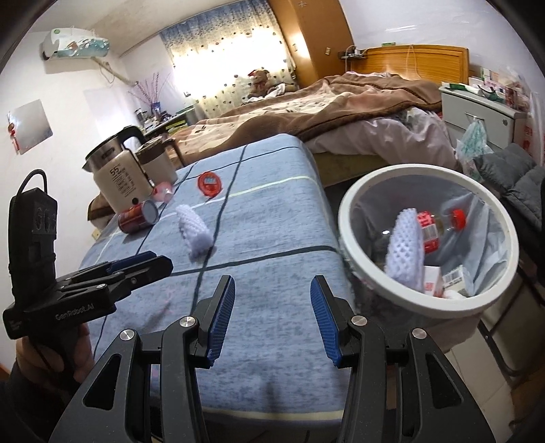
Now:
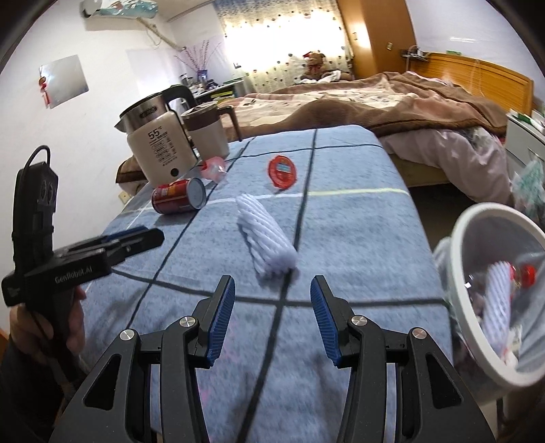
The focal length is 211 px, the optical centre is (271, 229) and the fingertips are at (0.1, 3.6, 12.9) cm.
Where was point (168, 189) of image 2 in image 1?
[129, 213]
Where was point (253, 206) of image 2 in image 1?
[186, 211]
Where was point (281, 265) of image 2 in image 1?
[202, 246]
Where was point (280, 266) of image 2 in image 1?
[202, 246]
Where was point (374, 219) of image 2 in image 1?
[274, 202]
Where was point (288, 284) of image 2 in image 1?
[208, 257]
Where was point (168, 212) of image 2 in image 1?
[131, 231]
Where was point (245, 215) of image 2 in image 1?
[180, 218]
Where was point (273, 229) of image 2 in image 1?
[196, 222]
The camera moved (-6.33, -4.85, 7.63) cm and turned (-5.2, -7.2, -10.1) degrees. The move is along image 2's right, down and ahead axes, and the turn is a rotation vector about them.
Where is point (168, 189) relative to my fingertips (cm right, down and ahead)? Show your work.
In image 1: (129, 213)
Lens distortion: too large to triangulate
Depth by eye: about 29.8 cm
Right of the camera: about -16.1 cm
Down from the camera: about -6.2 cm
From the fingertips = (right, down, depth) - fingertips = (-16.1, -6.2, 29.8) - (0.1, 3.6, 12.9) = (-16.2, -9.8, 16.9) cm
Between the fingers? no
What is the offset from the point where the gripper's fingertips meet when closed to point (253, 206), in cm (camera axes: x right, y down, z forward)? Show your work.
In image 1: (186, 211)
Lens distortion: too large to triangulate
Depth by eye: about 23.6 cm
Right of the camera = (x - centre x) * depth / focal length = (253 - 271) * 23.6 / 211 = -2.0 cm
Down from the camera = (y - centre y) * depth / focal length = (206 - 229) * 23.6 / 211 = -2.6 cm
From the fingertips = (right, down, depth) - fingertips = (-2.0, -2.6, 23.6) - (0.1, 3.6, 12.9) = (-2.1, -6.2, 10.7) cm
Between the fingers? no
